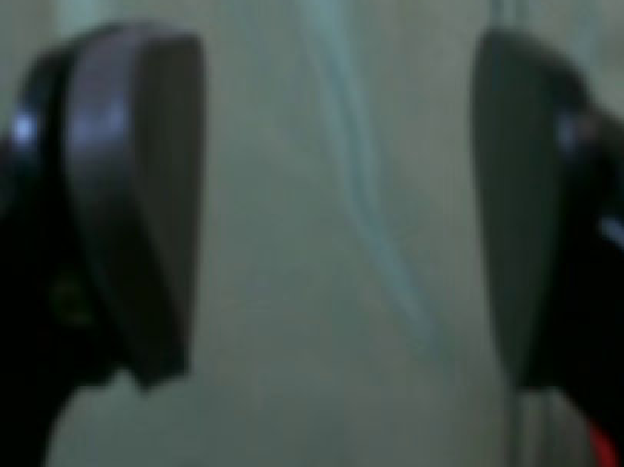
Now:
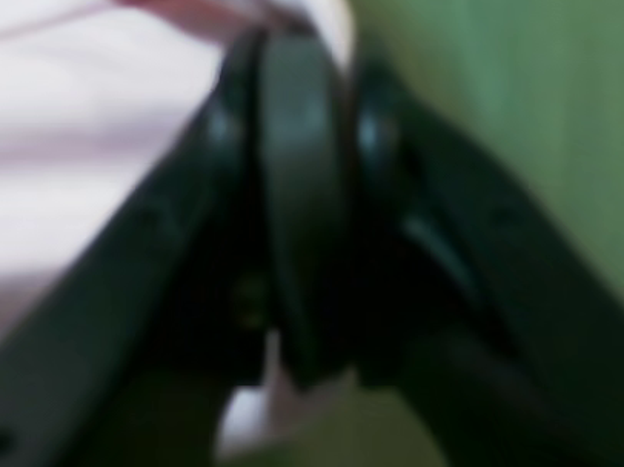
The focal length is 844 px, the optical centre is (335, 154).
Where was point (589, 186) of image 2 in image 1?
[423, 34]
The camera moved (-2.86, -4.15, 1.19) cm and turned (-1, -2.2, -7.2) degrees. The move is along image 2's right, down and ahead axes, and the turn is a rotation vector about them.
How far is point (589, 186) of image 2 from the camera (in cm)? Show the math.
Match in image 1: (423, 34)
Lens distortion: small
With the camera's turn undone = (423, 34) rotated by (1, 2.2, 7.2) degrees = (472, 32)
Shift in y = 32 - 186 = -154 px
Pixels from centre = 32 - 154 = -122 px
Depth = (focal length * move down - pixels from centre * move ahead) / shift = (844 * (-4.15) - (-122) * 1.19) / (-154) = (-3502.6 - (-145.18)) / (-154) = -3357.42 / (-154) = 21.8 cm
